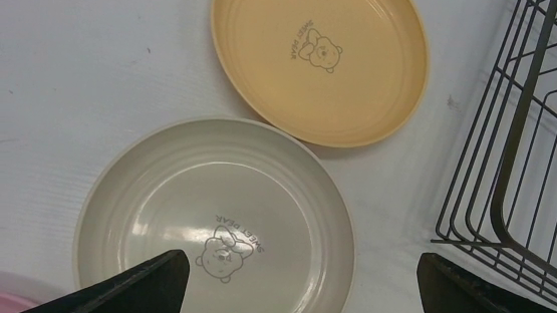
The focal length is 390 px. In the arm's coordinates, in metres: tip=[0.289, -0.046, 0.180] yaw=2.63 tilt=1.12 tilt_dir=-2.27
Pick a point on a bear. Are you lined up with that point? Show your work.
Bear: at (224, 255)
Going straight down, the gripper lands at: (233, 275)
Gap right in the picture ≈ -0.007 m
Gap up in the picture ≈ 0.015 m
Picture right, in the arm's axes = (cos(yaw), sin(yaw)) = (cos(2.63), sin(2.63)) = (-0.872, 0.490)
Picture up, in the arm's axes = (-sin(yaw), cos(yaw)) = (-0.490, -0.872)
Move = gap right * picture right + gap up * picture up = -0.007 * (-0.872, 0.490) + 0.015 * (-0.490, -0.872) = (-0.001, -0.017) m
Goal = tip + move = (0.289, -0.046) + (-0.001, -0.017) = (0.288, -0.063) m
Length of the move = sqrt((-0.001)^2 + (-0.017)^2) = 0.017 m
Lined up (within 0.02 m)? 0.017 < 0.02, so yes
